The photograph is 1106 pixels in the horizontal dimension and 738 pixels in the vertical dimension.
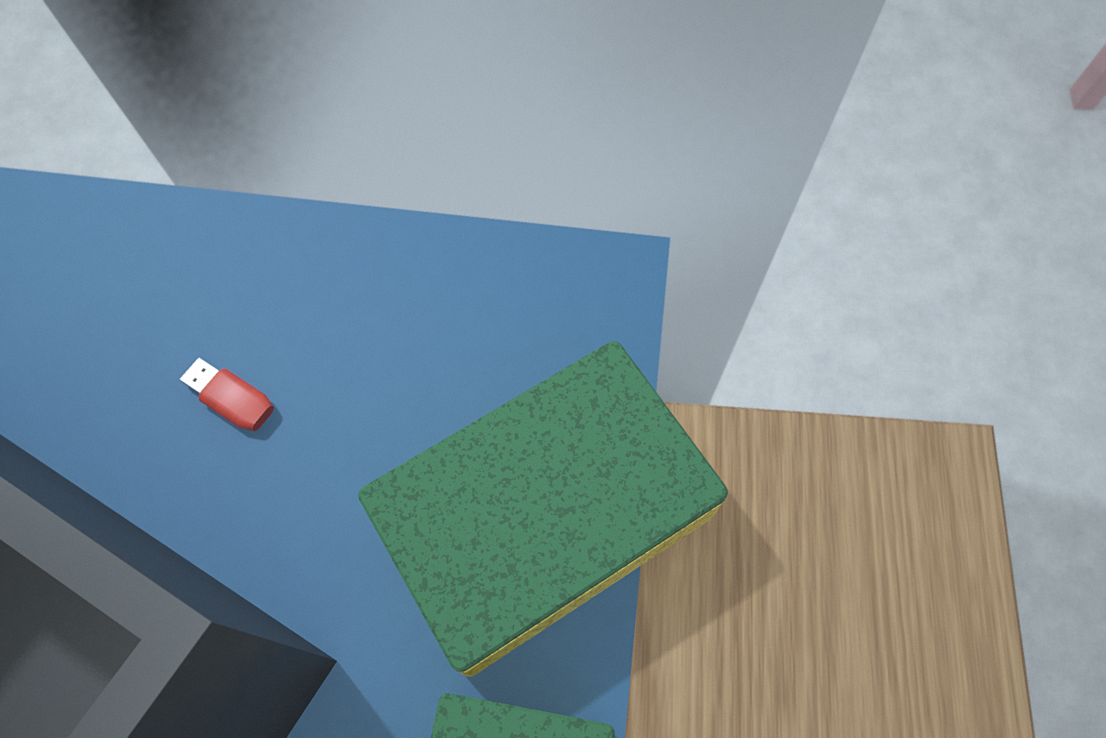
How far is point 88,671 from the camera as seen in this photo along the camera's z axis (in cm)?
30.7

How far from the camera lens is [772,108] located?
2.148ft

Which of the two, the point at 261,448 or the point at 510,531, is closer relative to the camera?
the point at 510,531

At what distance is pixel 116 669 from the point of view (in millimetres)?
307

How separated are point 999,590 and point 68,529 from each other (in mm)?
313

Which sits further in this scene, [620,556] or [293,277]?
[293,277]

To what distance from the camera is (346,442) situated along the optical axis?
1.128 feet

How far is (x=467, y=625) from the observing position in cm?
28.2

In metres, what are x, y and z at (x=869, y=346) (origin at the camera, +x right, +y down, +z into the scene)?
(0.512, -0.037, 1.354)

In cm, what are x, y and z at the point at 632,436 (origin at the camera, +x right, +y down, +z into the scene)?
(2.9, 2.5, 30.8)

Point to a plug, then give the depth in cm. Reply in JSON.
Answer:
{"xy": [228, 395], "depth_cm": 34.4}

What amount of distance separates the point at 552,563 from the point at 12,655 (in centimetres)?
20.4

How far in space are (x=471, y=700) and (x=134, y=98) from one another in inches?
25.21

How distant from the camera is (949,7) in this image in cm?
164.1

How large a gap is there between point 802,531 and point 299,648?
190 mm

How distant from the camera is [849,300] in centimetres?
138.7

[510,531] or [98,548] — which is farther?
[510,531]

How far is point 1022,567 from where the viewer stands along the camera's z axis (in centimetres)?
121.1
